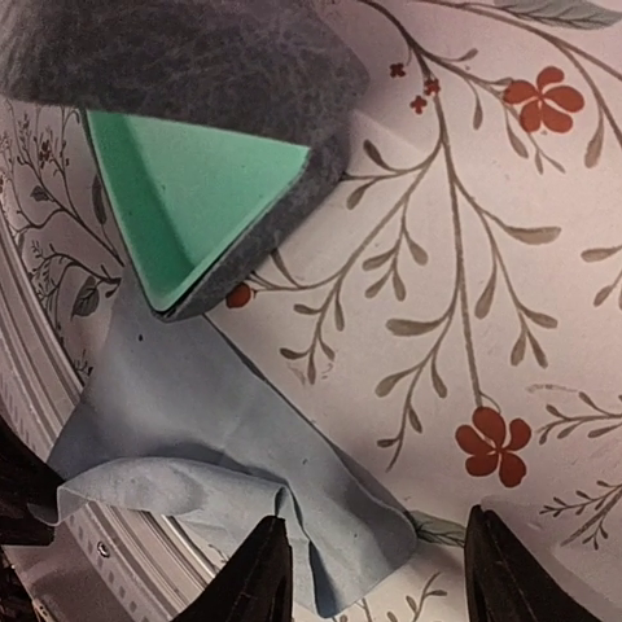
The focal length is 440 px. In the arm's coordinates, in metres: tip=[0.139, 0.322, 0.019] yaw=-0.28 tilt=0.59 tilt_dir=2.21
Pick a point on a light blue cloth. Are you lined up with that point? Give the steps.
Light blue cloth: at (179, 433)
Spot straight below the gripper: (400, 511)
Gap right in the image ≈ -0.083 m
Gap up in the image ≈ 0.006 m
Image right, in the arm's axes = (cos(yaw), sin(yaw)) = (cos(-0.28), sin(-0.28)) = (0.961, -0.276)
Image up, in the arm's axes = (-sin(yaw), cos(yaw)) = (0.276, 0.961)
Move = gap right · image right + gap up · image up = -0.083 · (0.961, -0.276) + 0.006 · (0.276, 0.961) = (-0.078, 0.029) m
Target = tip + move = (0.139, 0.322) + (-0.078, 0.029) = (0.061, 0.351) m
Length of the move = √((-0.078)² + 0.029²) = 0.083 m
Lined up (within 0.02 m)? 0.083 ≥ 0.02, so no
